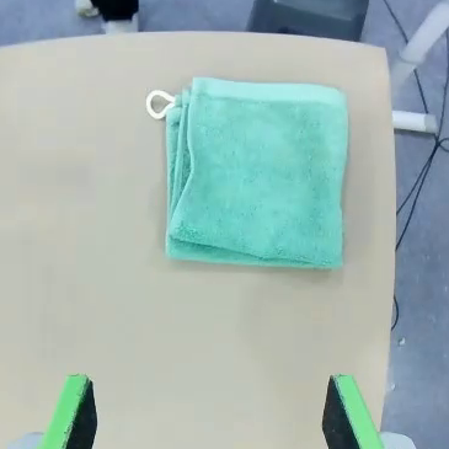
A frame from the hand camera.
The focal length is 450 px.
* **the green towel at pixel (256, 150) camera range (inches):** 16
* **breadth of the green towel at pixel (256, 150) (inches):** 7
